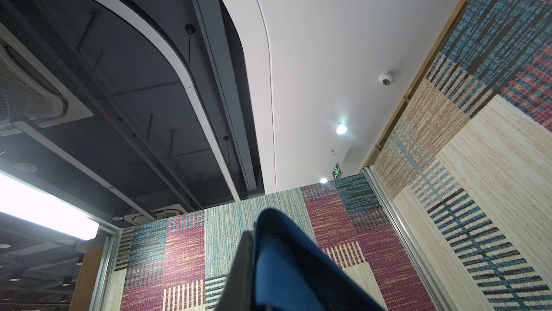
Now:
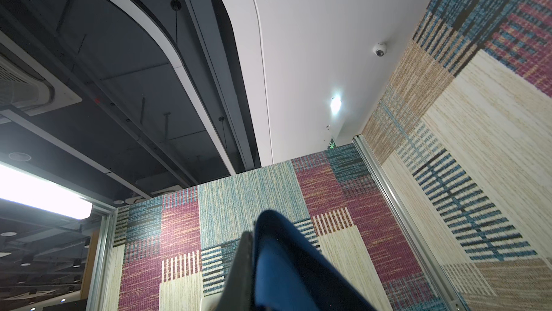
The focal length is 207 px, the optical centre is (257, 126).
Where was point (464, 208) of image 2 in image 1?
[485, 252]
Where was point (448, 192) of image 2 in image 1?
[466, 234]
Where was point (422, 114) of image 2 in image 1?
[437, 151]
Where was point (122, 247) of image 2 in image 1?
[124, 272]
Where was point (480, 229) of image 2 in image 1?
[503, 277]
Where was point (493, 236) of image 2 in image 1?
[519, 286]
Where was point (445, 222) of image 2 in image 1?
[464, 266]
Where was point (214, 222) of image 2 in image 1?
[220, 250]
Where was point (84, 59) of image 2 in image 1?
[99, 75]
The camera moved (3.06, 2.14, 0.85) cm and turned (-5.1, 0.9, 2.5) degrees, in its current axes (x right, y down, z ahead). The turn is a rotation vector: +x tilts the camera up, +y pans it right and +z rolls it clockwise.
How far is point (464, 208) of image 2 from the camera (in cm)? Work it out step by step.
Match in image 1: (485, 252)
Lens distortion: small, but non-square pixels can throw off triangulation
Estimated depth ≈ 47.9 cm
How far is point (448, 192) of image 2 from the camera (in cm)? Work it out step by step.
Match in image 1: (466, 234)
Lens distortion: small, but non-square pixels can throw off triangulation
Estimated depth ≈ 50.9 cm
